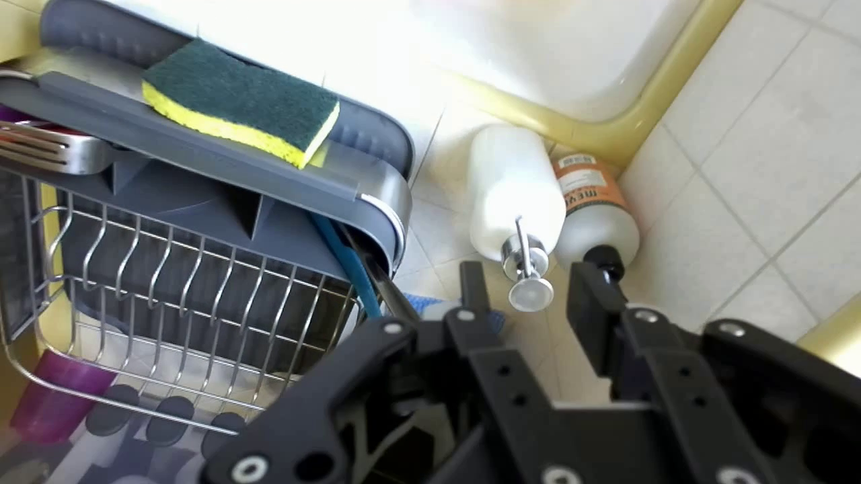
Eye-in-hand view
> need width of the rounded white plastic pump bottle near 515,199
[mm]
69 mm
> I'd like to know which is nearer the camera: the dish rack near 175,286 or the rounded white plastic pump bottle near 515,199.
the rounded white plastic pump bottle
